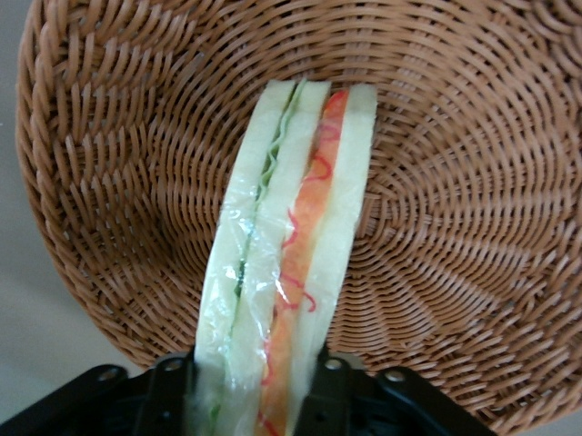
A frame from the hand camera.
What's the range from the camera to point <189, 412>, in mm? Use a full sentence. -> The distance from the camera to point <189, 412> is 92 mm.
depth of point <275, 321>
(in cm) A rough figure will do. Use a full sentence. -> Relative to the camera, point <275, 321> sits at a depth of 12 cm.
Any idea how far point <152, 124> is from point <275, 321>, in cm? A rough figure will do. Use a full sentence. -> The Euclidean distance from point <152, 124> to point <275, 321> measures 12 cm.
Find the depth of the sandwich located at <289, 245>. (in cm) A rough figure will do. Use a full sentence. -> The distance from the camera to the sandwich located at <289, 245> is 12 cm.
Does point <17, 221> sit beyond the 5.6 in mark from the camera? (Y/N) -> Y
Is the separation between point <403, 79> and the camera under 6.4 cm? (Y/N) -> N
